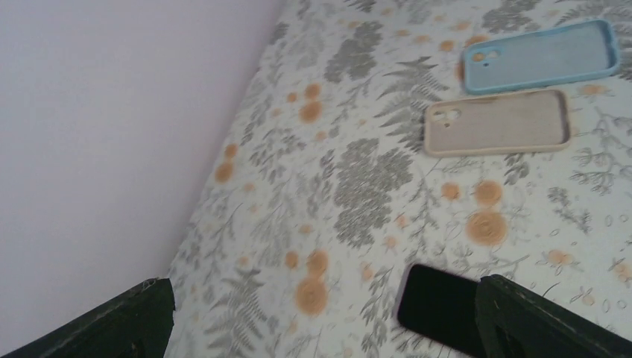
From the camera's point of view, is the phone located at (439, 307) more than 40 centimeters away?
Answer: No.
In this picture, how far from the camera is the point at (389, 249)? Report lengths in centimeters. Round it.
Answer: The point at (389, 249) sits about 38 centimeters away.
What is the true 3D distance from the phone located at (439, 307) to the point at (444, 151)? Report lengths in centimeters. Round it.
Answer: I get 18 centimeters.
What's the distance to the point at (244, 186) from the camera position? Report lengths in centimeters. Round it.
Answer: 52 centimeters.
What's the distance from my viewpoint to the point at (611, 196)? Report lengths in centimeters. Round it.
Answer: The point at (611, 196) sits about 31 centimeters away.
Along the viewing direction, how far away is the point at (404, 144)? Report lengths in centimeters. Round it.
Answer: About 43 centimeters from the camera.
